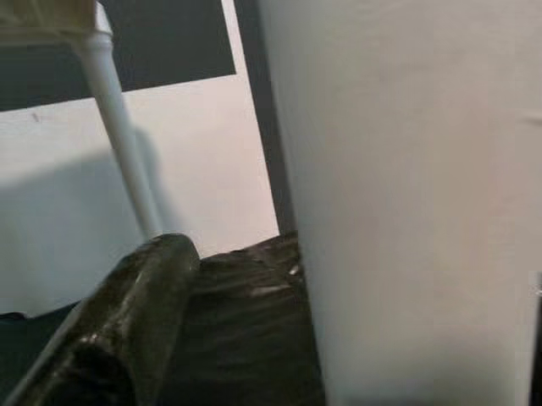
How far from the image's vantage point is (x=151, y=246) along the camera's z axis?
0.086 meters

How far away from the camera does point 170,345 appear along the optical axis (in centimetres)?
7.6

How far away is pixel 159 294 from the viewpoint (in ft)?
0.241

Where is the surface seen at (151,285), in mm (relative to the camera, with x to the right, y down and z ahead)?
(-25, 18, 72)

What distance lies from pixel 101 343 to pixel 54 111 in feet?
1.923

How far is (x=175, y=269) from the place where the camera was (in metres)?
0.077

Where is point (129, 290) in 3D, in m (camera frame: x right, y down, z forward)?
(-0.028, 0.018, 0.068)

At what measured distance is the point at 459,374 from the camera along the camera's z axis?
69mm

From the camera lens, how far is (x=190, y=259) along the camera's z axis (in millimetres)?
84

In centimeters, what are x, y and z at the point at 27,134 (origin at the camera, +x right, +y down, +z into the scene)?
(-37.7, -10.1, 52.9)

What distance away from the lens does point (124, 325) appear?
0.061 meters

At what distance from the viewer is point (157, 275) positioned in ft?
0.243

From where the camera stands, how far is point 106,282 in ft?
0.245
